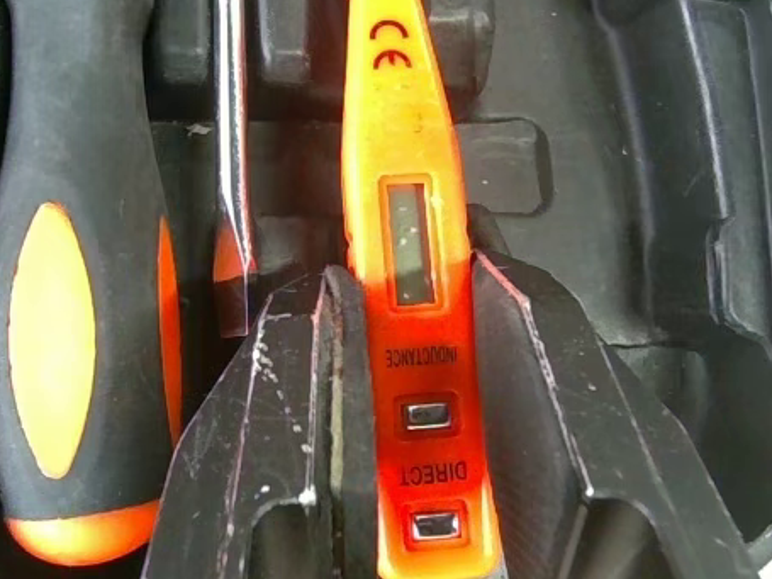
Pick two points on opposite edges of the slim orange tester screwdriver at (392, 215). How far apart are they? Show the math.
Actual span ≈ 1.6 cm
Edge pixels: (346, 220), (465, 209)
Span in pixels = √((465 − 346)² + (220 − 209)²) = 120 px
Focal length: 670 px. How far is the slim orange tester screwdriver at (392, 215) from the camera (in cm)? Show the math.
Depth = focal length × actual span ÷ span in pixels = 670 × 1.6 ÷ 120 = 8.9 cm
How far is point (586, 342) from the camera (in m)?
0.070
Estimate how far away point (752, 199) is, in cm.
11.1
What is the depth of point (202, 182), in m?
0.113
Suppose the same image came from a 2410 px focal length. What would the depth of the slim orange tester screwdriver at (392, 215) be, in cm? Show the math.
Depth = focal length × actual span ÷ span in pixels = 2410 × 1.6 ÷ 120 = 32.1 cm
